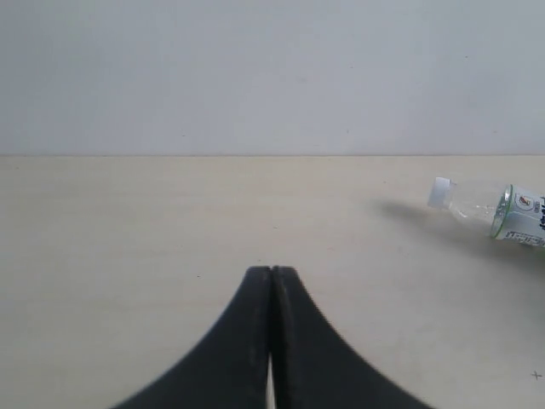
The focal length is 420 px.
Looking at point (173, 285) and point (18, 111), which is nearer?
point (173, 285)

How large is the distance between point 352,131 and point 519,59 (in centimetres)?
25.5

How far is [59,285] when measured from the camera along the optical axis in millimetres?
418

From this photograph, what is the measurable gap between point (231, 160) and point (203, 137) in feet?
0.17

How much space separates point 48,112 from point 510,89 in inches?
26.18

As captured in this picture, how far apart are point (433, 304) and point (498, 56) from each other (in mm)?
383

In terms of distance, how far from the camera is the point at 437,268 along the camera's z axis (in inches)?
18.75

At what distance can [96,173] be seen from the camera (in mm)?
582

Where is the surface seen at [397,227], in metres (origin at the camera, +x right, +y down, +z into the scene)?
(0.160, 0.053, 0.532)

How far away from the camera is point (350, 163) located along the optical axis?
656mm

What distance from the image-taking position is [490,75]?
619 mm

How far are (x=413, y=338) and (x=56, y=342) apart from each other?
0.32m

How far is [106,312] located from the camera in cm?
39.7

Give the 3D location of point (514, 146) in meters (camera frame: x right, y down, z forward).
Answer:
(0.406, -0.066, 0.705)

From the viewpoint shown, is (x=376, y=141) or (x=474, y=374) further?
(x=376, y=141)

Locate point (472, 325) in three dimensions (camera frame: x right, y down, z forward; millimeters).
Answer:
(197, 137, 415)

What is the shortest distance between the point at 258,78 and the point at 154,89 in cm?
14.1

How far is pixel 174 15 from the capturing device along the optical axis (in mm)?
514

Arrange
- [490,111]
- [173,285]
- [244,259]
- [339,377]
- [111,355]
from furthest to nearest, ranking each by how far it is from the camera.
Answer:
[490,111]
[244,259]
[173,285]
[111,355]
[339,377]

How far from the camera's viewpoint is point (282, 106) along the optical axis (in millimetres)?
608

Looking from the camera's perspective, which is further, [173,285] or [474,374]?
[173,285]

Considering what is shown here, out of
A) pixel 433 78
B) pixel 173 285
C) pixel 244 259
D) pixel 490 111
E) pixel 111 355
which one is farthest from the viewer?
pixel 490 111

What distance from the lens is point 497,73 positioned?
2.031 feet
